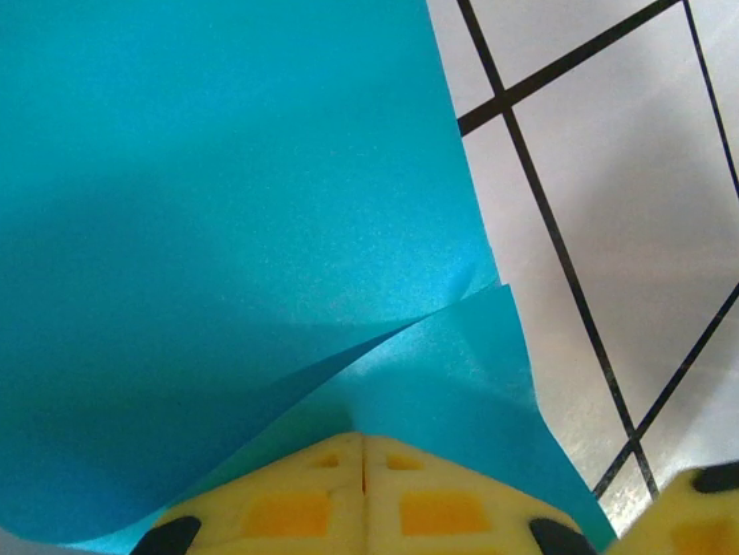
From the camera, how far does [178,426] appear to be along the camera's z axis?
0.08m

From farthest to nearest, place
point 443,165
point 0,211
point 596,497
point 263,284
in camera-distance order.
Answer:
point 596,497
point 443,165
point 263,284
point 0,211

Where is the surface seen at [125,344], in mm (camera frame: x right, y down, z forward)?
(-35, 10, 74)

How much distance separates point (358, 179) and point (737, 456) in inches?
6.96

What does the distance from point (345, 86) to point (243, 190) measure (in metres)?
0.03

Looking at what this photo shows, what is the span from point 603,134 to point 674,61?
0.164 ft

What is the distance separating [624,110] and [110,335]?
145mm

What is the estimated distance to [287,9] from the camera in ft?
0.29

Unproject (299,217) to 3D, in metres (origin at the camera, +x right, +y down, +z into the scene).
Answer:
(-0.012, -0.010, 0.090)

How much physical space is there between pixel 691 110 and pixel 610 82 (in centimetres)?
4.6

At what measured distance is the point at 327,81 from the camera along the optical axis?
0.308ft

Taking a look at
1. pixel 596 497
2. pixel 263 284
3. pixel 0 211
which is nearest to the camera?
pixel 0 211

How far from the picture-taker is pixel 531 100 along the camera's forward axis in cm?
12.7

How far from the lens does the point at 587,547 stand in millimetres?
60

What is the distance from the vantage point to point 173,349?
77 mm

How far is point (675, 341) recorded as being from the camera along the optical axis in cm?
16.4

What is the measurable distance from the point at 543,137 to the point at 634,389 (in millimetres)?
77

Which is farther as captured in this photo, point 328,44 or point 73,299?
point 328,44

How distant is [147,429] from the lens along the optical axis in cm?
7.5

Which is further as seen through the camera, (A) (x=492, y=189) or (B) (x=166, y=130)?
(A) (x=492, y=189)

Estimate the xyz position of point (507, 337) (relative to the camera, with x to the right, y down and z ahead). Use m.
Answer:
(0.031, 0.013, 0.118)

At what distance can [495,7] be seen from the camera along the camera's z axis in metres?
0.12

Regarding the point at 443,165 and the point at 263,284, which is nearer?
the point at 263,284
